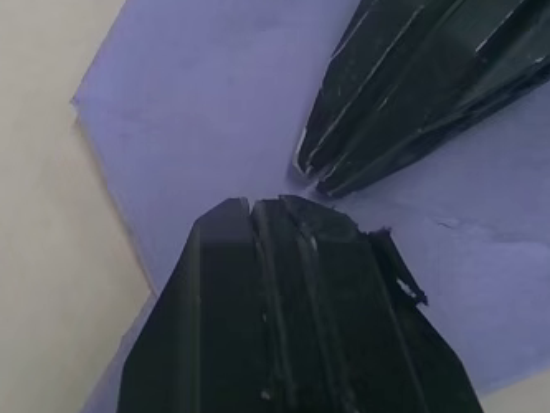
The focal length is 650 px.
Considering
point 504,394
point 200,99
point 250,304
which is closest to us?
point 250,304

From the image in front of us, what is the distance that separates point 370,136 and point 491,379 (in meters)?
0.037

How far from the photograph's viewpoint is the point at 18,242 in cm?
10.3

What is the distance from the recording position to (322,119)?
10.2 centimetres

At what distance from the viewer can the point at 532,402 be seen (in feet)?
0.292

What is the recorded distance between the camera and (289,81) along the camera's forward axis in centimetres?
11.1

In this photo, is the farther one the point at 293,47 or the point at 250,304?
the point at 293,47

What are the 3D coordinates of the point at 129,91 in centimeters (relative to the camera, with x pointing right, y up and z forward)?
(-2.6, 2.1, 11.4)

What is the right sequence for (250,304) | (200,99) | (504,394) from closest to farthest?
1. (250,304)
2. (504,394)
3. (200,99)

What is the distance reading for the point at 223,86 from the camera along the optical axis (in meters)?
0.112

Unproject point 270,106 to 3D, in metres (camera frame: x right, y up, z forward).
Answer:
(-0.001, 0.017, 0.109)

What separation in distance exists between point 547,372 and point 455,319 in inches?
0.52

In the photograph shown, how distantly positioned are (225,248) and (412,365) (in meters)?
0.023

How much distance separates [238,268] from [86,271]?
0.041m

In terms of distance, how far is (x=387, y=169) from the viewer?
0.101 meters

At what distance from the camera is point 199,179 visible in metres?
0.104

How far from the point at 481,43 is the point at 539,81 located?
1.3 centimetres

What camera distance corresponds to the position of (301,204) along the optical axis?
0.085m

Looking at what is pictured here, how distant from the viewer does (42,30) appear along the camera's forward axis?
126mm

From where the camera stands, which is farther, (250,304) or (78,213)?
(78,213)

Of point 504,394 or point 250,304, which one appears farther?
point 504,394

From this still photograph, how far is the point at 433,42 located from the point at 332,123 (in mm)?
19

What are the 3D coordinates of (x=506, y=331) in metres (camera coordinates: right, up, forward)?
(0.031, -0.017, 0.092)
